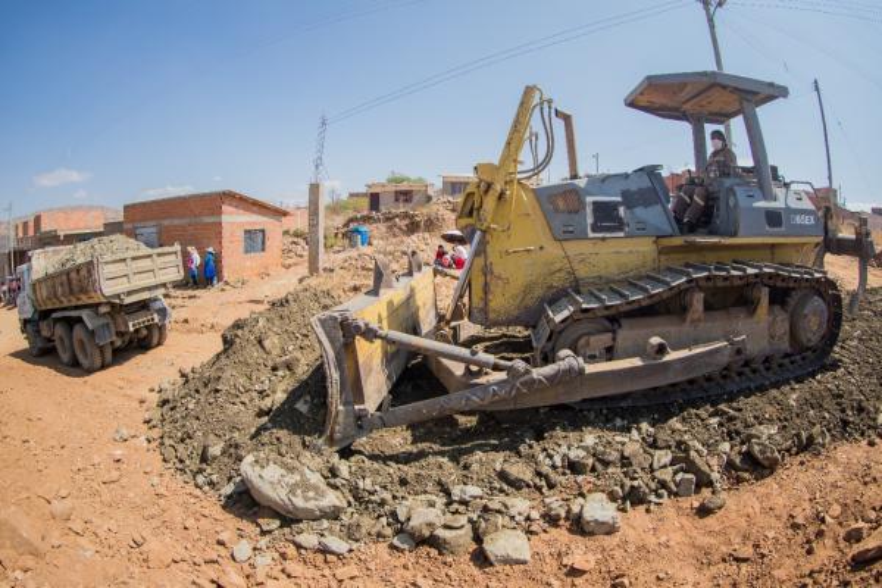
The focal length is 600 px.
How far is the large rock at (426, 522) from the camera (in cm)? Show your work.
Opposite edges: (403, 524), (441, 524)
Physical size ≈ 24.5 cm
Size in pixels = 441 - 403 = 38 px
Depth = focal length * physical size / size in pixels = 600 * 24.5 / 38 = 386.8 cm
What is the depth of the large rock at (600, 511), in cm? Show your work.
Opposite edges: (600, 492), (600, 535)
Physical size ≈ 27.8 cm
Size in pixels = 535 - 492 = 43 px
Depth = focal length * physical size / size in pixels = 600 * 27.8 / 43 = 387.9 cm
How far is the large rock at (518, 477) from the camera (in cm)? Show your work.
Opposite edges: (498, 475), (533, 475)
Physical size ≈ 25.6 cm
Size in pixels = 533 - 498 = 35 px
Depth = focal length * physical size / size in pixels = 600 * 25.6 / 35 = 438.9 cm
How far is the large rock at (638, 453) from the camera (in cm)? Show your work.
Opposite edges: (621, 454), (651, 454)
Physical size ≈ 22.8 cm
Size in pixels = 651 - 621 = 30 px
Depth = focal length * physical size / size in pixels = 600 * 22.8 / 30 = 456.0 cm
